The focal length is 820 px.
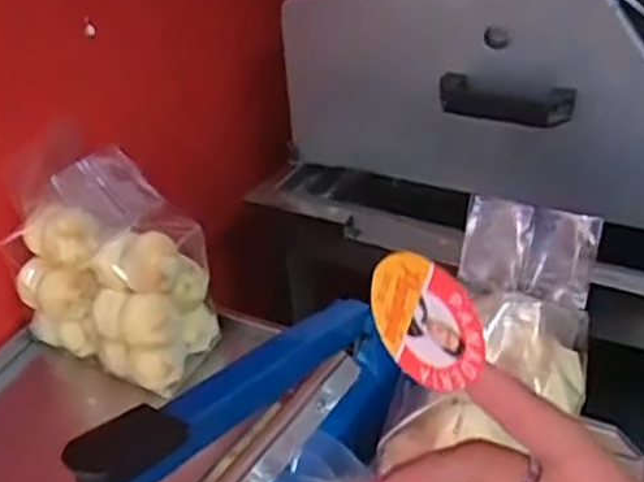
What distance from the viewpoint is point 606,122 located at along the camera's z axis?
0.818 m

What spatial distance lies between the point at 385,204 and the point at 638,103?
32.7cm

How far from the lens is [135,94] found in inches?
51.99

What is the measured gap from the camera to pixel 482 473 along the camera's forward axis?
273 mm

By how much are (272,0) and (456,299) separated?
0.962m

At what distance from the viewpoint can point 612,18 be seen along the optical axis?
747 millimetres

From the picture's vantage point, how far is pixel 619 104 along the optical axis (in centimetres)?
80.6

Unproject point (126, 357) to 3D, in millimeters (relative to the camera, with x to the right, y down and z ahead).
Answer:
(-177, 106, 736)

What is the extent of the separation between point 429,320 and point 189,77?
1.076 metres

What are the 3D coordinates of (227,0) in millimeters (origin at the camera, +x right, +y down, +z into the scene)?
(-136, -344, 1179)

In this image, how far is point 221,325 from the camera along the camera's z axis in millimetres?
807

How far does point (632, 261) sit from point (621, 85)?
181 millimetres

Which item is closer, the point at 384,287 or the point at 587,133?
the point at 384,287

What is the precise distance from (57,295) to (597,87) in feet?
1.782

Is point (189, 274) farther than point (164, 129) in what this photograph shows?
No

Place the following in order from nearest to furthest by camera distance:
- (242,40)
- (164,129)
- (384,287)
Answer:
(384,287)
(242,40)
(164,129)

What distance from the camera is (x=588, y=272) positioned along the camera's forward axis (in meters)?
0.798

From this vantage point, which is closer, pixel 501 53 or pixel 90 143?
pixel 501 53

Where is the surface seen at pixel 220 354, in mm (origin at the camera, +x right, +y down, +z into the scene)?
(-100, 111, 800)

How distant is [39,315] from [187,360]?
148mm

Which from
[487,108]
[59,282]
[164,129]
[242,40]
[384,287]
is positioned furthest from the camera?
[164,129]

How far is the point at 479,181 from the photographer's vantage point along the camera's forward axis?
3.071ft

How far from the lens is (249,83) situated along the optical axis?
1.142 m
